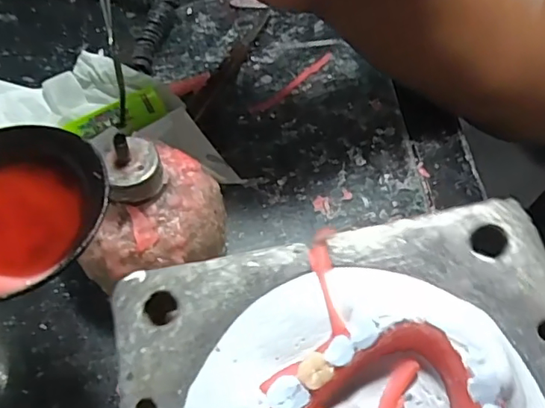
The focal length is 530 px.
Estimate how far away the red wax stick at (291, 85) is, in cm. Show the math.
Edge pixels: (253, 114), (333, 55)
Real size ≈ 6.5 cm
Size in pixels = √((333 − 253)² + (114 − 55)²) = 99 px
Depth = focal length × real size ÷ size in pixels = 530 × 6.5 ÷ 99 = 34.8 cm
